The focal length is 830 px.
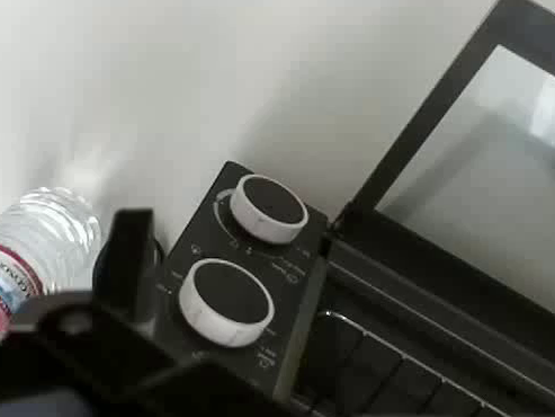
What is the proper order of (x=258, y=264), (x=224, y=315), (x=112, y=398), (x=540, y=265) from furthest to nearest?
(x=540, y=265)
(x=258, y=264)
(x=224, y=315)
(x=112, y=398)

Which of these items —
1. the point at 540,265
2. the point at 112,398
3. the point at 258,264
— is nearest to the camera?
the point at 112,398

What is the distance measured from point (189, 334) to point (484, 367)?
0.654ft

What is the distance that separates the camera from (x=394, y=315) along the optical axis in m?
0.48

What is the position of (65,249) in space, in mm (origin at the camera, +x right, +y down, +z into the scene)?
(-131, 25, 506)

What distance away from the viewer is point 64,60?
52.1 centimetres

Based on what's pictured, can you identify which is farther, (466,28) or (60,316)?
(466,28)

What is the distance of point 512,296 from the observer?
1.582 feet

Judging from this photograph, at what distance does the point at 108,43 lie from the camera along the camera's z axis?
51.3 centimetres

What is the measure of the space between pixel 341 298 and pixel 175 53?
0.18 metres

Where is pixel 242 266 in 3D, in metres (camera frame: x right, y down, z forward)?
(-0.018, 0.029, 0.419)

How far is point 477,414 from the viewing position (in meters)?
0.52

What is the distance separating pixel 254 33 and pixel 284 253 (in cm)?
14.2

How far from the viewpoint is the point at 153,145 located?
1.756 feet

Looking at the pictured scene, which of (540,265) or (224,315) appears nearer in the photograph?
(224,315)

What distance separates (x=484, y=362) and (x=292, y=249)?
5.15 inches

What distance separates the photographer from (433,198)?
0.49 m

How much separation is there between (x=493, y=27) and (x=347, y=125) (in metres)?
0.12

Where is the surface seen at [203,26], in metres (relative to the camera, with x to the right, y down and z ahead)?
(-0.046, -0.112, 0.500)

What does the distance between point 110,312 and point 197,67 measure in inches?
16.00

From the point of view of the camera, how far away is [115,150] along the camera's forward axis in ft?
1.77

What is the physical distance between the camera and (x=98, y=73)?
0.52 meters

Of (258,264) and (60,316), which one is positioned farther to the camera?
(258,264)
